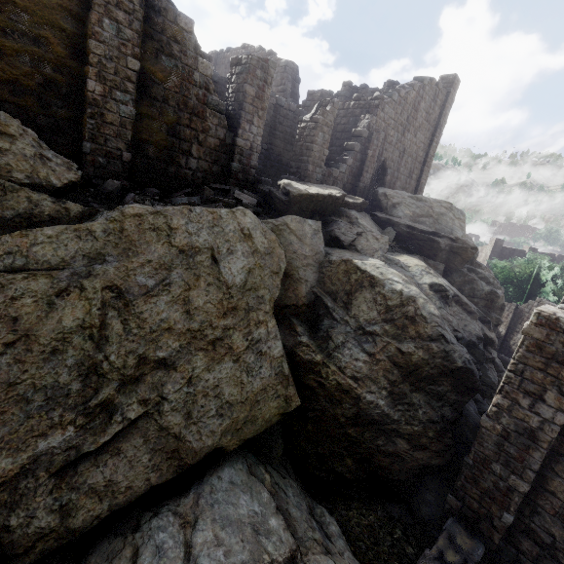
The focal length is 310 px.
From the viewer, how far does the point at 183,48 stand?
1037 centimetres

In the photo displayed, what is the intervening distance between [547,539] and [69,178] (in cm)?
1414

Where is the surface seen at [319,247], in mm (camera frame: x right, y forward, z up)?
(1314, 10967, 1214)

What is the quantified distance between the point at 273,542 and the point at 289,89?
90.3ft

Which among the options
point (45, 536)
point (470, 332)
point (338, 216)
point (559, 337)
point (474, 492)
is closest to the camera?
point (45, 536)

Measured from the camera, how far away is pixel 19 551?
535cm

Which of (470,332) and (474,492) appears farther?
(470,332)

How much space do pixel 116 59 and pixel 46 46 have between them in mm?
1641

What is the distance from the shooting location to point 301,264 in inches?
408

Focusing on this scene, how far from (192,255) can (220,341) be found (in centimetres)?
224

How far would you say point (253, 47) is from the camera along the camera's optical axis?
86.8ft

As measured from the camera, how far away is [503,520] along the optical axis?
25.6 feet

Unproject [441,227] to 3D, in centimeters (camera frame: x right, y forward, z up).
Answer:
(1031, 2001, 354)

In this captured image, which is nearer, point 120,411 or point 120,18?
point 120,411

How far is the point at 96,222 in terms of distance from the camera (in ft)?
22.2

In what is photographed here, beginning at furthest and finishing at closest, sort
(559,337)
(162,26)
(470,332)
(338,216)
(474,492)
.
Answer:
(338,216)
(470,332)
(162,26)
(474,492)
(559,337)

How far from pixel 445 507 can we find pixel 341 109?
21.7 metres

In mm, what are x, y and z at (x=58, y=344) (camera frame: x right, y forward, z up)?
(-4269, 5998, -1187)

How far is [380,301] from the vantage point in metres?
9.75

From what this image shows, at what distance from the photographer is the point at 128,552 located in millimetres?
5877

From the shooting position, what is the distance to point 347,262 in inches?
406

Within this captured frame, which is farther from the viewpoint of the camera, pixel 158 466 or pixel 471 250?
pixel 471 250

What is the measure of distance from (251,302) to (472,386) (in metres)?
7.12
